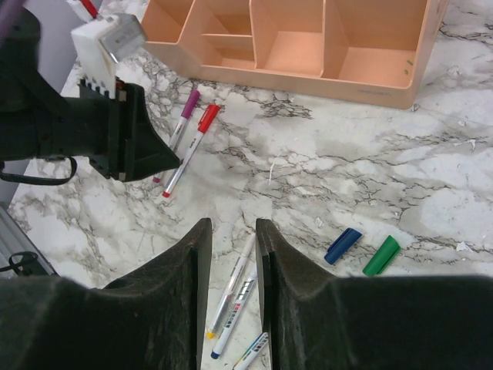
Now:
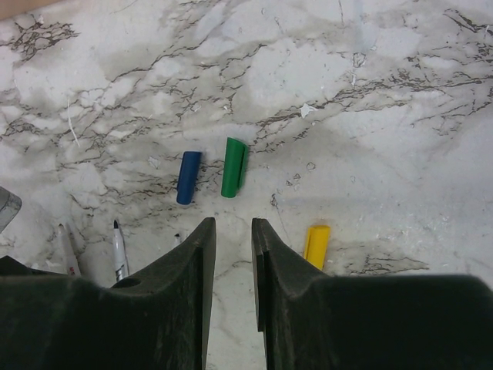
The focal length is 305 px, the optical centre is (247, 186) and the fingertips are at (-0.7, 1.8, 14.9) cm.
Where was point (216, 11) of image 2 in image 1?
[422, 150]
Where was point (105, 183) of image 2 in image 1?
[272, 217]
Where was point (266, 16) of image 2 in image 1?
[460, 170]
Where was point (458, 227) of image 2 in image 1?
out of view
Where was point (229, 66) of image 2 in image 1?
[414, 188]
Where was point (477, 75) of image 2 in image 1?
out of view
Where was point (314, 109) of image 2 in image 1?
[469, 249]
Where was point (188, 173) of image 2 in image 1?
[343, 243]
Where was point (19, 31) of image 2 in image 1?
[273, 99]
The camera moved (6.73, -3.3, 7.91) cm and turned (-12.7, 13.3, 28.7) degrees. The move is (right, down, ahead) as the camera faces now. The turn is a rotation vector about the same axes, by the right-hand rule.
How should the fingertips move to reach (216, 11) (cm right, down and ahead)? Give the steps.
Match in image 1: (422, 150)
Lens distortion: small
Corrected for the turn = (422, 150) rotated by (12.7, -13.3, -28.7) degrees = (296, 24)
Disparity in x = 296 - 216 = 80 px
Pixels from centre = 296 - 247 = 49 px
Depth = (focal length · move right - pixels from centre · move ahead) / disparity = (305 · 6.73 - 49 · 7.91) / 80 = (2052.65 - 387.59) / 80 = 1665.06 / 80 = 20.8 cm
Right of the camera ≈ -2.1 cm
Down from the camera ≈ -12.1 cm
Offset = (right, down, depth) - fingertips = (-2.1, -12.1, 20.8) - (-0.7, 1.8, 14.9) = (-1.4, -13.9, 5.9) cm
Is that point where the fingertips would close? no
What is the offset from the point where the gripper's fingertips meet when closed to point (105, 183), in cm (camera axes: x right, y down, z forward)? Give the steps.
Match in image 1: (272, 217)
Lens distortion: small
Corrected for the turn = (272, 217) rotated by (12.7, -13.3, -28.7) degrees = (199, 153)
Disparity in x = 199 - 105 = 94 px
Pixels from centre = 199 - 247 = -48 px
Depth = (focal length · move right - pixels from centre · move ahead) / disparity = (305 · 6.73 - (-48) · 7.91) / 94 = (2052.65 - (-379.68)) / 94 = 2432.33 / 94 = 25.9 cm
Right of the camera ≈ -12.2 cm
Down from the camera ≈ -0.2 cm
Offset = (right, down, depth) - fingertips = (-12.2, -0.2, 25.9) - (-0.7, 1.8, 14.9) = (-11.5, -2.0, 11.0) cm
Is that point where the fingertips would close? no
